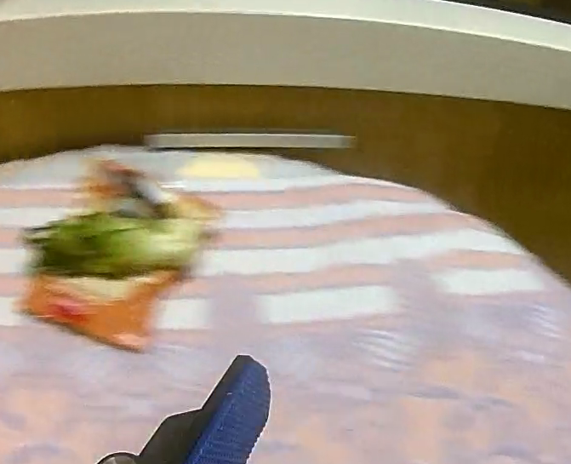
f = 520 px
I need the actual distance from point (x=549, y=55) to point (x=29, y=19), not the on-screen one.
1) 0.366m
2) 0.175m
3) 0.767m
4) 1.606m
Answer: 1
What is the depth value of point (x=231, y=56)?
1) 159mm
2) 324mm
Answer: 2
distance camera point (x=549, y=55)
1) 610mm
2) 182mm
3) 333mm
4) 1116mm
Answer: 3
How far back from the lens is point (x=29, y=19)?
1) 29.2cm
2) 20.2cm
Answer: 1
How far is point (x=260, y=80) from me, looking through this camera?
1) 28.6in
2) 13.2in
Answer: 2
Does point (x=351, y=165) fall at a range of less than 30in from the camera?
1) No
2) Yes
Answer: 2
